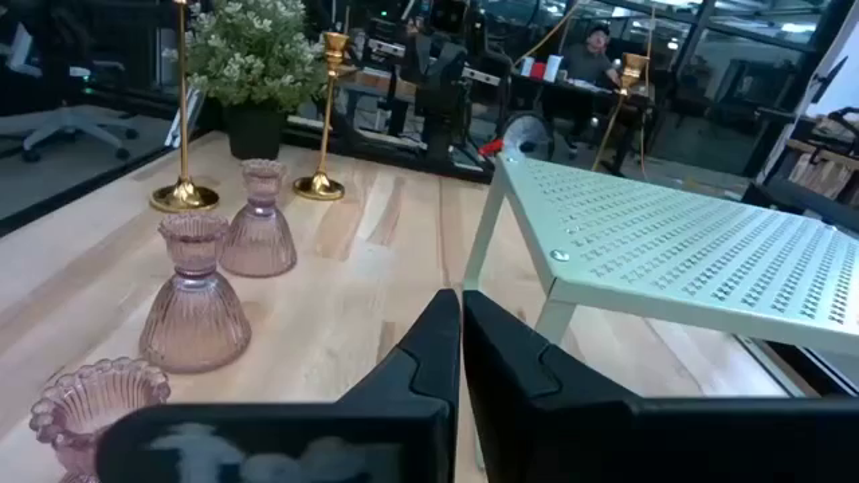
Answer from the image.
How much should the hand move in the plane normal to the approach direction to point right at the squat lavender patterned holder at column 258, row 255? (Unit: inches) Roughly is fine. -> Left by 6 inches; down by 4 inches.
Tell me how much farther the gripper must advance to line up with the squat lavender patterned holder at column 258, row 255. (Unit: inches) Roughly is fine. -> 10 inches.
